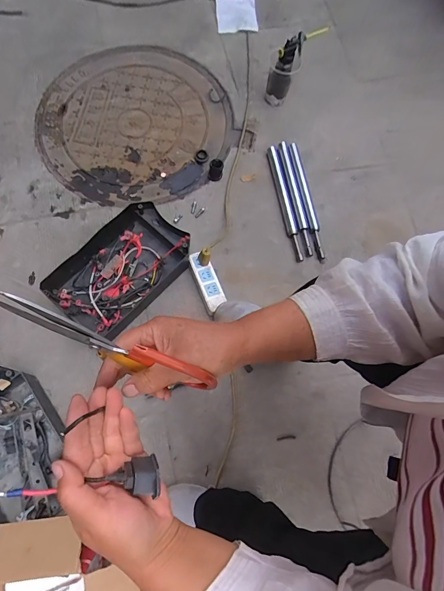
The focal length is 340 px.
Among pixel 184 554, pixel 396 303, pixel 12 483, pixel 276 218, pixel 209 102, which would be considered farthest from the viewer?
pixel 209 102

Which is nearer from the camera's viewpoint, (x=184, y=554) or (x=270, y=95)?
(x=184, y=554)

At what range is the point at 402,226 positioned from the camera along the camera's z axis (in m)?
1.141

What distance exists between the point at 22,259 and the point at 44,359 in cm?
28.8

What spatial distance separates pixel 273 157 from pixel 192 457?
0.891 m

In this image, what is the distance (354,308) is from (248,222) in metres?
0.711

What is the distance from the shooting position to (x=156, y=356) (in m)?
0.272

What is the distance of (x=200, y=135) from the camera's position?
3.581 ft

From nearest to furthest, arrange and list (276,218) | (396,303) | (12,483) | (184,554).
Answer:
(184,554)
(396,303)
(12,483)
(276,218)

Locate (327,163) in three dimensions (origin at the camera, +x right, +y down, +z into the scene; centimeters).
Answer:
(31.9, -40.0, 112.0)

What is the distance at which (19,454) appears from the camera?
2.346 feet

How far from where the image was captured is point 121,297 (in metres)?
0.864

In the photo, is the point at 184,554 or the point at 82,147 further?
the point at 82,147

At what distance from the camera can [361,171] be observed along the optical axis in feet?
3.750

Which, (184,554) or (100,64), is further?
(100,64)

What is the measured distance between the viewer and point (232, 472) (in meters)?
0.763

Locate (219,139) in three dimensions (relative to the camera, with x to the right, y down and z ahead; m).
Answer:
(-0.013, -0.475, 1.096)

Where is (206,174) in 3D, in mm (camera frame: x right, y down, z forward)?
(-52, -355, 1043)

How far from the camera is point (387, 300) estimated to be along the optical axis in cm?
32.8

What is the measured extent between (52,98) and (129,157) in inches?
13.65

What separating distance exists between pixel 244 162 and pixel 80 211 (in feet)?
1.658

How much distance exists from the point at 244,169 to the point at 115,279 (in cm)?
50.6

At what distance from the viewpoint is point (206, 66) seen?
3.990 feet
